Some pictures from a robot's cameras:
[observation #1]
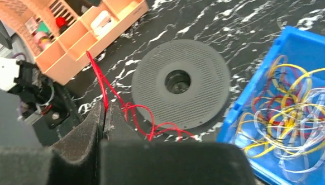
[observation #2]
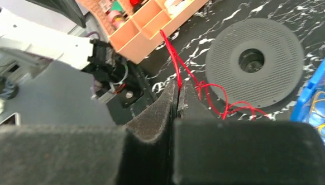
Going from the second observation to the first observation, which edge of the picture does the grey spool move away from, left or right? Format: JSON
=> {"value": "right"}
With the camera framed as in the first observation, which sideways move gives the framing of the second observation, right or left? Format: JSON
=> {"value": "left"}
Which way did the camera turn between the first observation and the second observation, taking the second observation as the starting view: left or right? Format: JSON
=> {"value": "right"}
